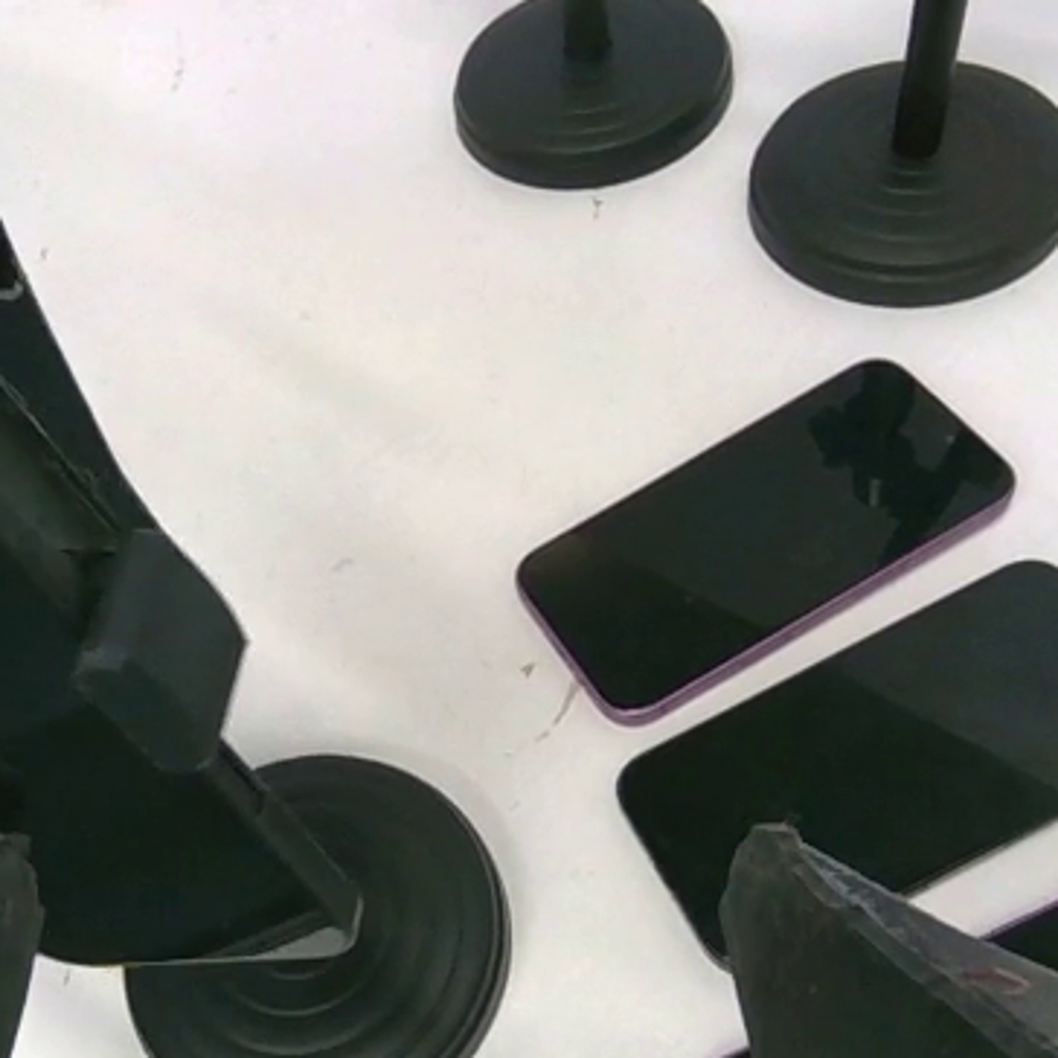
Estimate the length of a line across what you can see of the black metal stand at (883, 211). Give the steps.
Actual size ≈ 11.1 cm
Edge pixels: (805, 280), (1028, 85)
Size in pixels = √((1028 - 805)² + (280 - 85)²) = 296 px
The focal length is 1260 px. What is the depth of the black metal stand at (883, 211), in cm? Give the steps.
Depth = focal length · actual size / size in pixels = 1260 · 11.1 / 296 = 47.2 cm
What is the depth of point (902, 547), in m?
0.380
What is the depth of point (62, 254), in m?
0.539
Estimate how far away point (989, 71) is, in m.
0.458
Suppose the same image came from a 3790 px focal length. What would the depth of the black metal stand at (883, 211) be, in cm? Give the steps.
Depth = focal length · actual size / size in pixels = 3790 · 11.1 / 296 = 142.1 cm
